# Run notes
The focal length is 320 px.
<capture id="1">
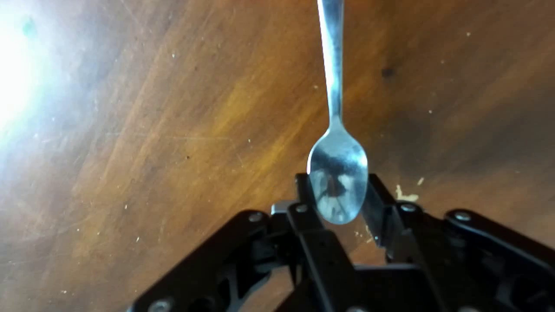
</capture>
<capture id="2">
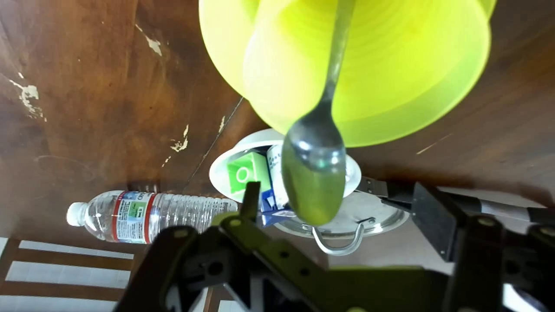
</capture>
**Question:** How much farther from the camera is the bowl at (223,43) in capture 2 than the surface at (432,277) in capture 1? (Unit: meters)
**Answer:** 0.077 m.

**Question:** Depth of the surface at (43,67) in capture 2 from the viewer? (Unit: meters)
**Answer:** About 0.223 m.

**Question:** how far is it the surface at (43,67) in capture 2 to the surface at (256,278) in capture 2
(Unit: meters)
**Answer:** About 0.226 m.

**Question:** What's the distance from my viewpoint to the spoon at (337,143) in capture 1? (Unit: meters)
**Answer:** About 0.155 m.

